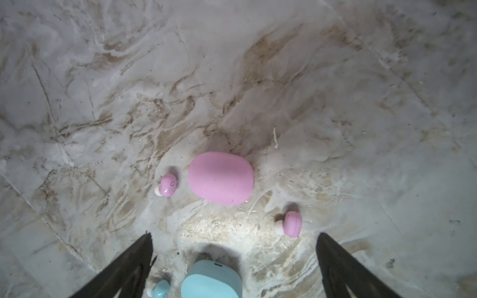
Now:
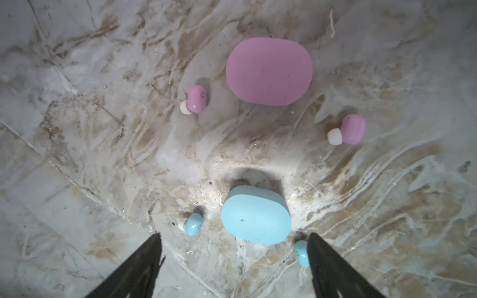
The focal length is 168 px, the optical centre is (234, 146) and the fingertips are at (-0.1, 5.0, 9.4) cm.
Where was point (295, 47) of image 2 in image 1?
[240, 164]
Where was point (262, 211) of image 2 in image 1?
[215, 292]
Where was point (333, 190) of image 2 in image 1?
[282, 271]
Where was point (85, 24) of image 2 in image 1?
[87, 115]
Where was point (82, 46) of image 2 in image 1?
[82, 131]
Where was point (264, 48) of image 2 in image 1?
[216, 162]
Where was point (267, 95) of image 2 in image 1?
[220, 197]
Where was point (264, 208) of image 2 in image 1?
[216, 290]
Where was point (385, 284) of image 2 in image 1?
out of view
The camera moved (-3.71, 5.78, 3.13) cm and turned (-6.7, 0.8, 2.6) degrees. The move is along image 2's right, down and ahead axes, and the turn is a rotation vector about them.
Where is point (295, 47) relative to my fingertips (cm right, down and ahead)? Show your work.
Match in image 1: (240, 164)
Lens distortion: small
Without the rotation = (240, 164) rotated by (6.7, -0.8, -2.6) degrees = (238, 144)
Parallax in y = 144 - 47 = 97 px
Pixels from centre = 144 - 146 = -2 px
Depth = (focal length * move down - pixels from centre * move ahead) / parallax = (168 * 5.78 - (-2) * 3.13) / 97 = (971.04 - (-6.26)) / 97 = 977.3 / 97 = 10.1 cm
Right of the camera ≈ 3.7 cm
Down from the camera ≈ -5.6 cm
Offset = (right, down, depth) - fingertips = (3.7, -5.6, 10.1) - (-0.1, 5.0, 9.4) = (3.8, -10.6, 0.7) cm
Would the fingertips close on that exact spot? no
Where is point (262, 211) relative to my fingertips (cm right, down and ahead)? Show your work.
Match in image 1: (215, 292)
Lens distortion: small, but non-square pixels can throw off triangulation
Depth ≈ 13.7 cm
Right of the camera ≈ 2.3 cm
Down from the camera ≈ 5.0 cm
Offset = (right, down, depth) - fingertips = (2.3, 5.0, 13.7) - (-0.1, 5.0, 9.4) = (2.4, 0.0, 4.3) cm
Would the fingertips close on that exact spot? no
